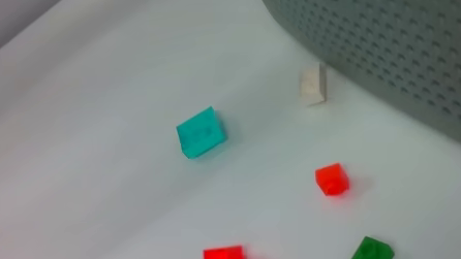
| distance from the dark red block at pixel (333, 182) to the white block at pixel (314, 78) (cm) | 9.5 |
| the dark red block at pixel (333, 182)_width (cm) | 1.7 |
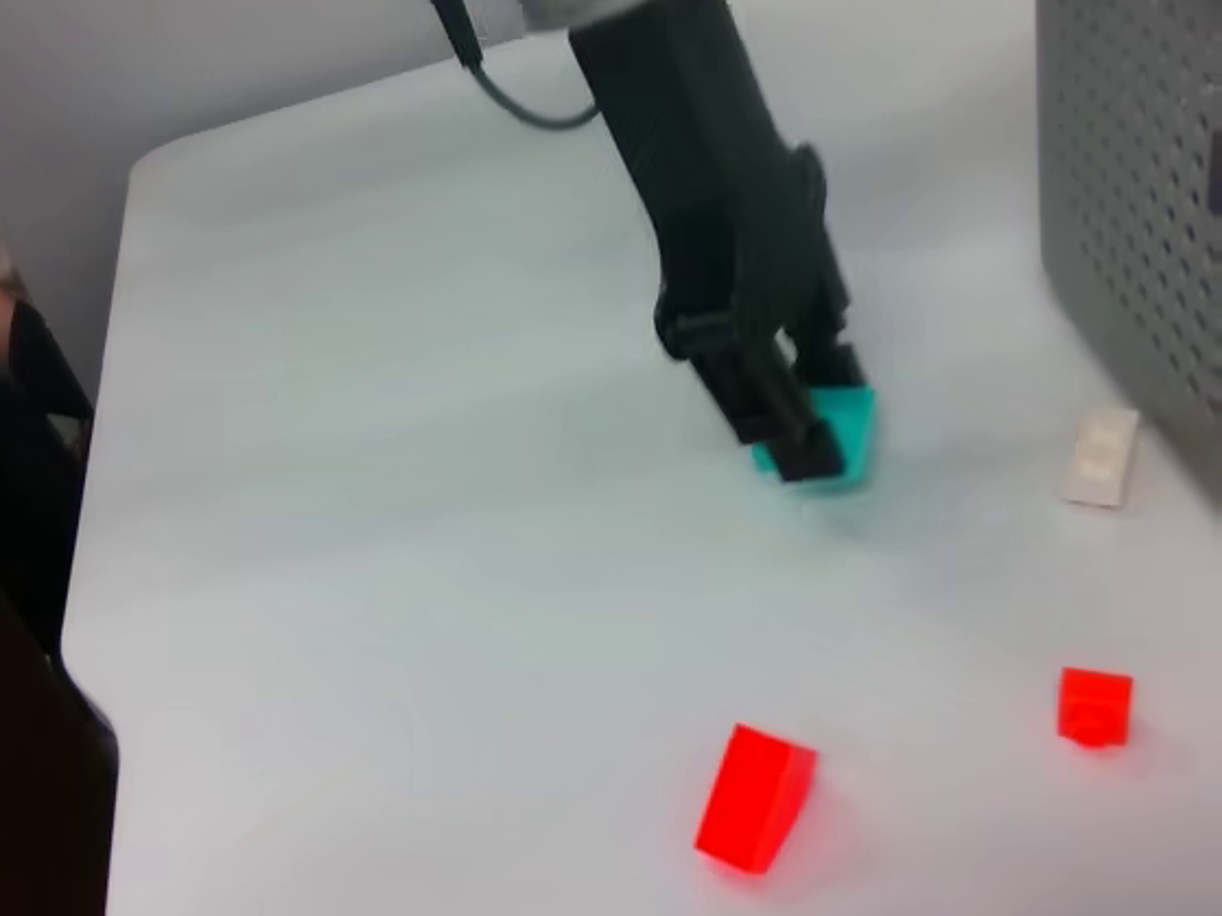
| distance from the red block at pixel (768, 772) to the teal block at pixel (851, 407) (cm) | 12.7 |
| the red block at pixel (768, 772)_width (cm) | 2.1 |
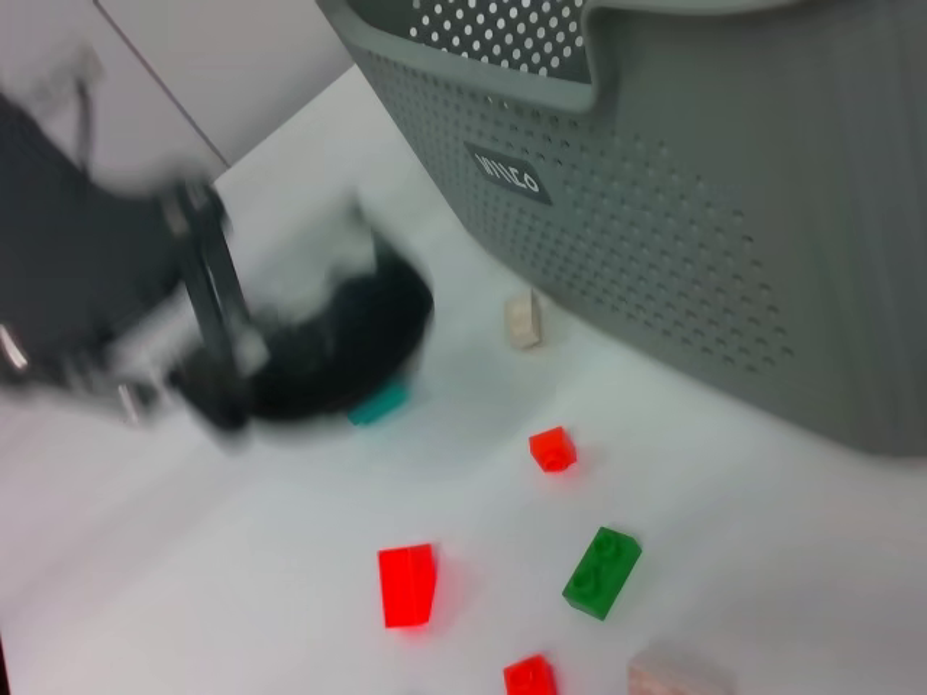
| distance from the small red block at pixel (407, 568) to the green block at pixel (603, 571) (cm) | 8.3 |
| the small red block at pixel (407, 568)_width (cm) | 2.3 |
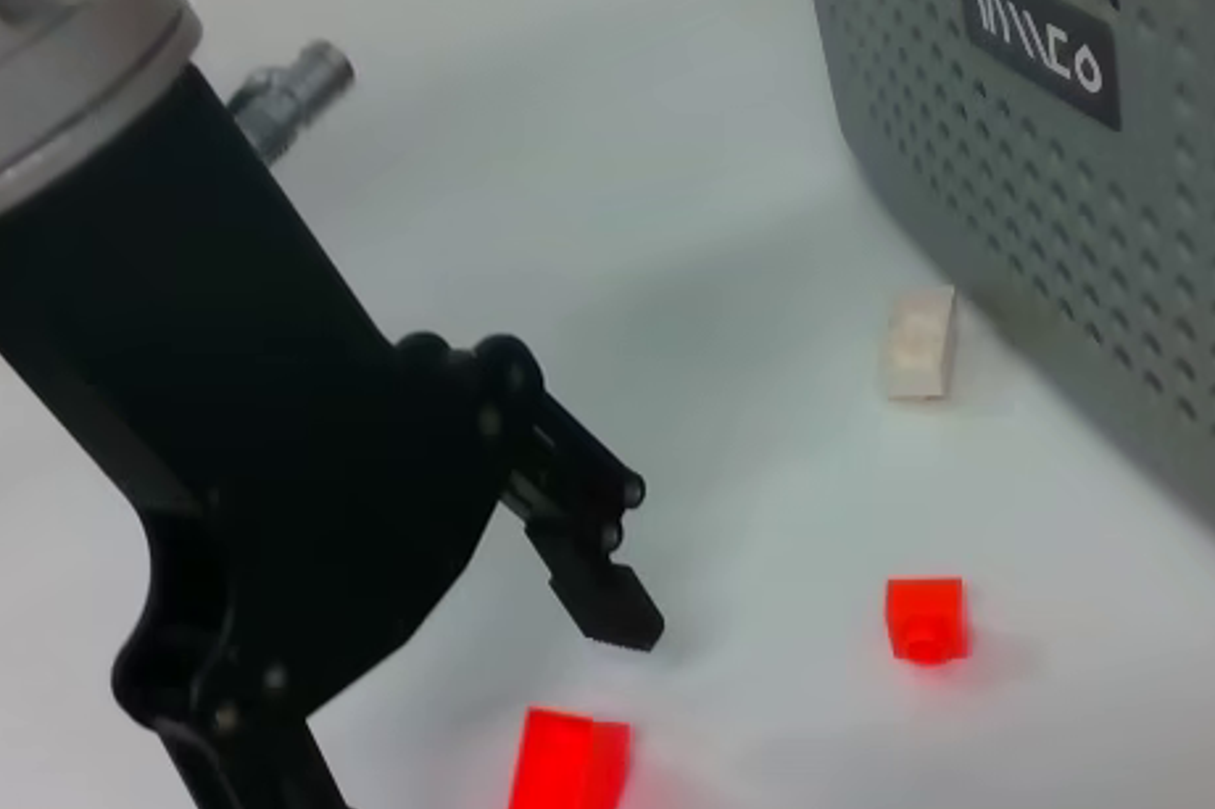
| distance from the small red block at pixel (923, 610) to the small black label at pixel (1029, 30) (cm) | 11.8 |
